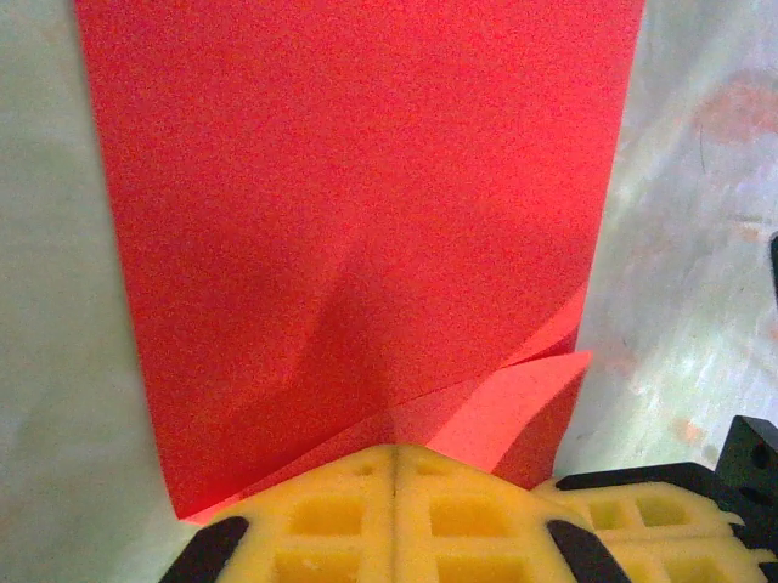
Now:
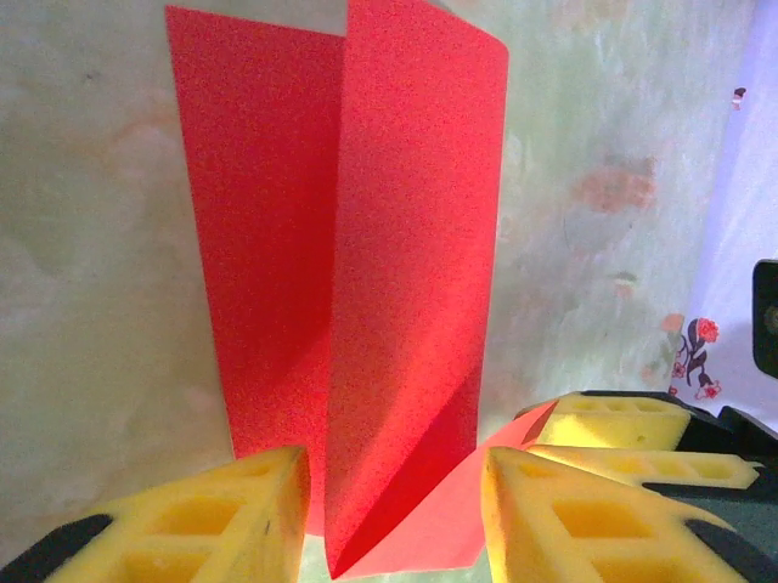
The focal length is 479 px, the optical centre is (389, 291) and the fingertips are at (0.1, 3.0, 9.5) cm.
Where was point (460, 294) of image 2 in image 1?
[559, 226]
